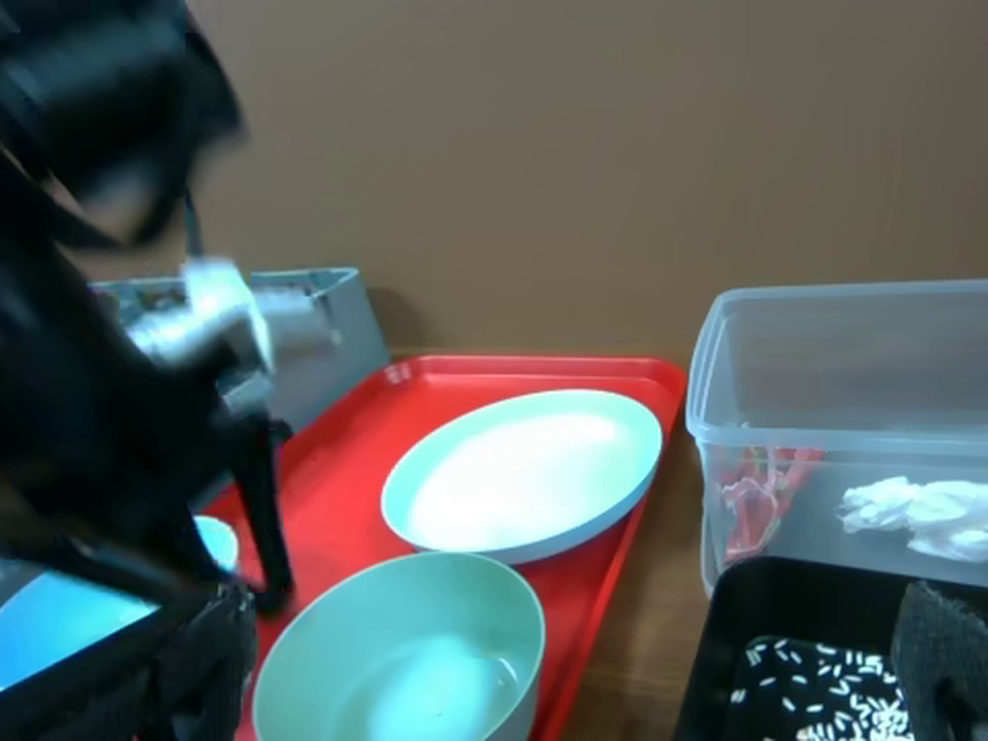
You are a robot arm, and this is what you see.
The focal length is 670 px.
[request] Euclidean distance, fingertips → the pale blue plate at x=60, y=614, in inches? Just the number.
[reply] 14.9
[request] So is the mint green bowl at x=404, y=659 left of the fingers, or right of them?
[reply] left
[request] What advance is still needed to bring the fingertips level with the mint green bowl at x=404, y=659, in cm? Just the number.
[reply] 16.0
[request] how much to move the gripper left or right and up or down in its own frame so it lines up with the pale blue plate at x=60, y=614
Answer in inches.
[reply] left 10.6, down 7.5
